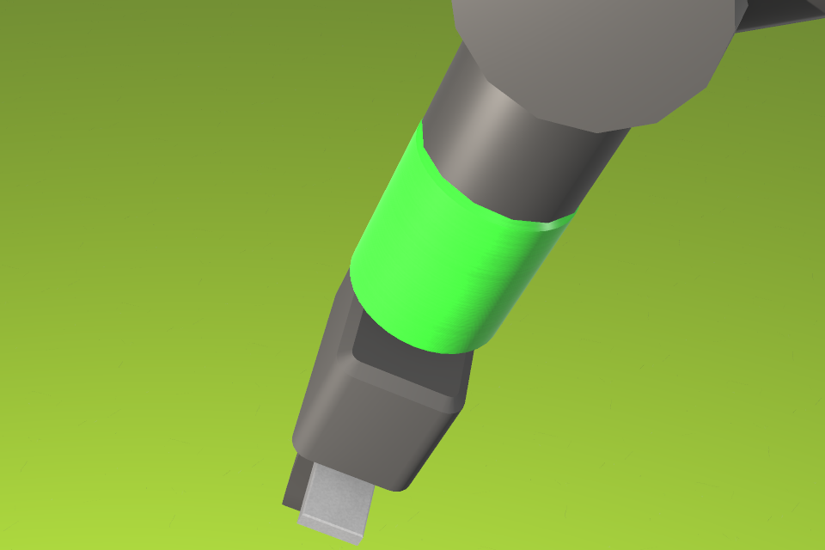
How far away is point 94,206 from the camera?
2.10 meters

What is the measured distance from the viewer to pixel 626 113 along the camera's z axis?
268mm

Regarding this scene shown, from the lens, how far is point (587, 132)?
29.4 cm

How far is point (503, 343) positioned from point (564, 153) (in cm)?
156.1

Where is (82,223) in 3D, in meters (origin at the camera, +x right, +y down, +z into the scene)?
(-0.564, -0.087, 2.059)

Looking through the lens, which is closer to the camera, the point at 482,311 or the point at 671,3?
the point at 671,3

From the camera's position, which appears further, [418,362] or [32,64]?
[32,64]

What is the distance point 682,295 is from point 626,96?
1749mm

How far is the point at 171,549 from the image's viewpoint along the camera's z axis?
150.0 cm

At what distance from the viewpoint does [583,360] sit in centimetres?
182.5

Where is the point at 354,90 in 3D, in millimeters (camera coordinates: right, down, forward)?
(-119, -379, 2484)

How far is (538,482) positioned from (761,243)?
2.395 feet

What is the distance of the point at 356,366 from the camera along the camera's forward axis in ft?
1.12

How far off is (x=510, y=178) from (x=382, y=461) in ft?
0.35

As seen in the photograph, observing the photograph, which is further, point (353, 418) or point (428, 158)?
point (353, 418)

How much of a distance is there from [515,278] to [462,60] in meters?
0.06

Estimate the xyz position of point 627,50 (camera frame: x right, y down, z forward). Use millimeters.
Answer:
(46, -48, 260)

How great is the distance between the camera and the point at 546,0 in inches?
10.29

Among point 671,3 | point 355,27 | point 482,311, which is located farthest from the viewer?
point 355,27

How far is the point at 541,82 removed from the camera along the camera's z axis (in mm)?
272

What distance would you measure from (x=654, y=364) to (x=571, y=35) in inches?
63.26

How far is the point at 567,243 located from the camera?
2073 mm

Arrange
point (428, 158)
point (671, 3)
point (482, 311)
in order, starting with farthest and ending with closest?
point (482, 311)
point (428, 158)
point (671, 3)
